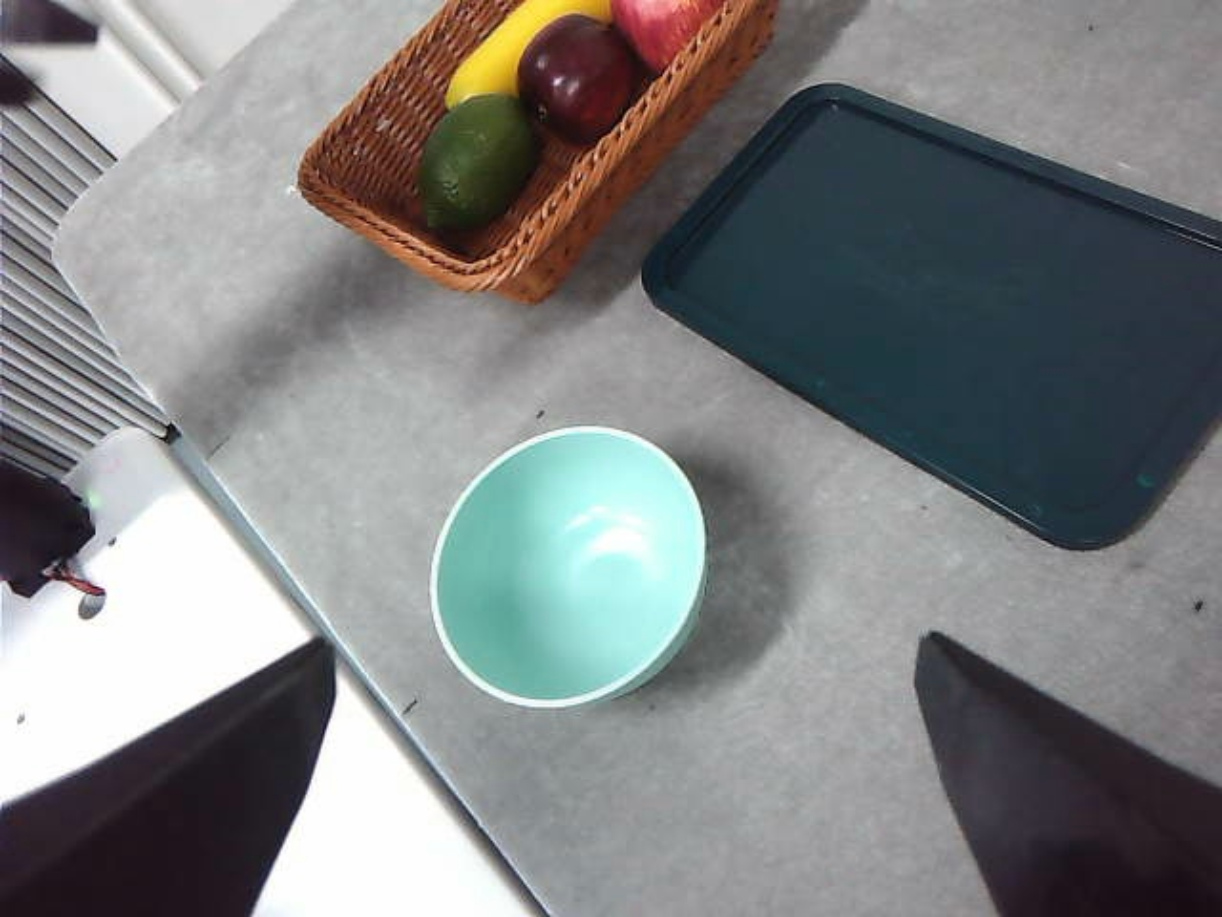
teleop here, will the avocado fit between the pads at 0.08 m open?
yes
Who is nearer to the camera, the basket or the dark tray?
dark tray
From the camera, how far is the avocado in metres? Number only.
0.461
